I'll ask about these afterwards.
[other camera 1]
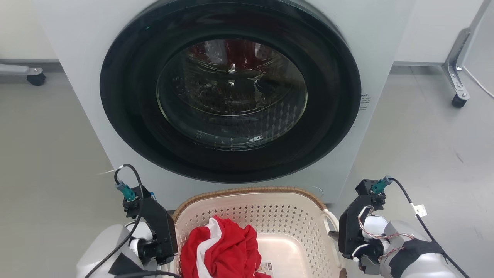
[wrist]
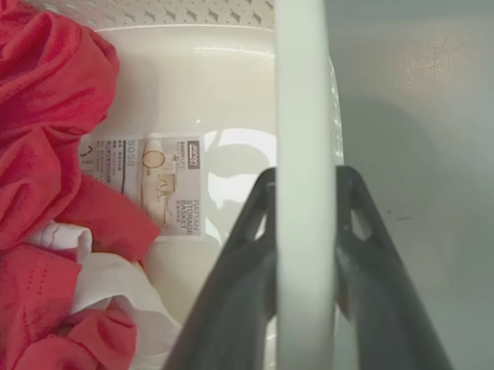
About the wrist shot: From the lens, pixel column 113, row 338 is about 8.2 in away.
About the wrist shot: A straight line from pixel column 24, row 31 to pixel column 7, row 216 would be 3.0 in long.
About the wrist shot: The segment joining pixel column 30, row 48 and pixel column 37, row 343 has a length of 4.6 in.
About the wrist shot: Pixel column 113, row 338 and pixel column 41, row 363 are 1.1 in apart.
